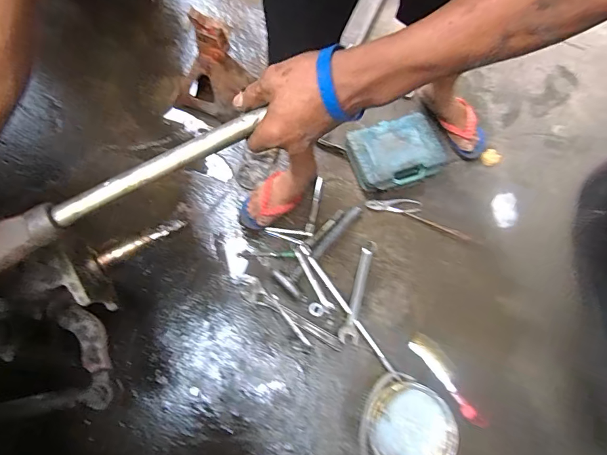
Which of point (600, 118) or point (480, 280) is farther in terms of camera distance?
point (600, 118)

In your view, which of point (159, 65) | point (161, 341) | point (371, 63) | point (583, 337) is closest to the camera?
point (371, 63)

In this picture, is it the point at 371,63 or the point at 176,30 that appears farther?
the point at 176,30

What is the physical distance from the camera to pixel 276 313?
971 mm

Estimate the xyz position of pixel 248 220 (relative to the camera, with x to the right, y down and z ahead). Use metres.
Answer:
(-0.147, -0.018, 1.030)

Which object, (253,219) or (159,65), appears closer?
(253,219)

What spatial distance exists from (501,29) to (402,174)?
801 millimetres

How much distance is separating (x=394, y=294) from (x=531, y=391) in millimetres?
373

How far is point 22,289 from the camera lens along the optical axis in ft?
1.451

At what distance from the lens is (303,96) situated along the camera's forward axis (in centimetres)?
33.3

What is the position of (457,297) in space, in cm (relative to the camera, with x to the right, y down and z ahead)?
(38.1, 17.6, 102.3)

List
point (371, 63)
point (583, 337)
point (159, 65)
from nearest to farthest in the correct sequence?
point (371, 63) → point (583, 337) → point (159, 65)

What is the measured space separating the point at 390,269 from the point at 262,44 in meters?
0.784

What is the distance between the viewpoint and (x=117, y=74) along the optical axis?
109.5 centimetres

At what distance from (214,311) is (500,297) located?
709mm

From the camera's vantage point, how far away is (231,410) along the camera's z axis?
35.28 inches

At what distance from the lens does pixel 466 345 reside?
986mm

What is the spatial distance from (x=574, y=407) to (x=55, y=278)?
1.116 meters

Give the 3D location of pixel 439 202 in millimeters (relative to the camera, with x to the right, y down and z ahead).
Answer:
(374, -68, 1134)

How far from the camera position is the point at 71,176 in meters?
0.998

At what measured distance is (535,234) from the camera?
1070 millimetres

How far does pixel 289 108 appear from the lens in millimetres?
339

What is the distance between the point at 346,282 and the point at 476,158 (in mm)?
524
